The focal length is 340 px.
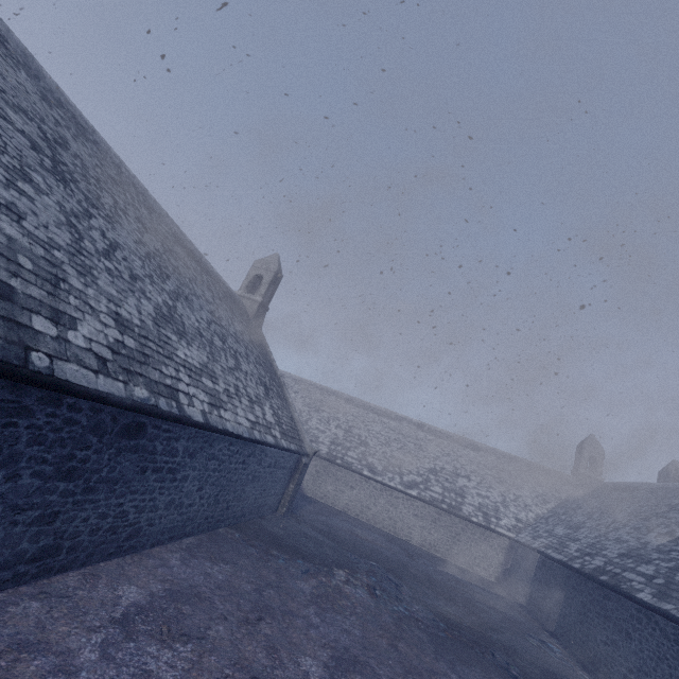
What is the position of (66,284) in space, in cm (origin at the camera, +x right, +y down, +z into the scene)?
(-434, -87, 540)

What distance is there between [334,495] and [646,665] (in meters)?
17.5

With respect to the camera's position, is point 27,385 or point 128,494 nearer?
point 27,385

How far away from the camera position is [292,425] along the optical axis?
1688 centimetres

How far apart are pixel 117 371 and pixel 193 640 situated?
14.4 ft

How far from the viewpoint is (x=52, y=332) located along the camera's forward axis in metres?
4.66

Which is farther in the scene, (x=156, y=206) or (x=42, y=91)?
(x=156, y=206)

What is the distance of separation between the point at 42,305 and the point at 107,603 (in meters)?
4.67

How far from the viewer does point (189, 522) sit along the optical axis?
8.80 metres

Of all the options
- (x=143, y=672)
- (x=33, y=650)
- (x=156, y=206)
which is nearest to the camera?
(x=33, y=650)

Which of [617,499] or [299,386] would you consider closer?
[617,499]

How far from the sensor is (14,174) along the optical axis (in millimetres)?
5461

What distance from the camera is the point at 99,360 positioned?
5324mm

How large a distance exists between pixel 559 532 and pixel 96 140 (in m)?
27.7

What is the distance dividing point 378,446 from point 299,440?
12682 mm

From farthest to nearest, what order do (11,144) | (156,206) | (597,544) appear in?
1. (597,544)
2. (156,206)
3. (11,144)

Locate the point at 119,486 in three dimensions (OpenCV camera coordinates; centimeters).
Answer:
(-399, 266, 615)

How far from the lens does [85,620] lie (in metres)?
4.80

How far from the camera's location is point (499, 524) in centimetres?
2280

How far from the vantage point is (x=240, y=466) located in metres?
10.7

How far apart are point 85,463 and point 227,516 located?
6.70 metres

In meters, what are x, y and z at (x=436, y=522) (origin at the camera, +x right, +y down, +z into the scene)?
(6.61, 12.47, 23.12)

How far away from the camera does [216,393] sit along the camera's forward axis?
9.38 metres
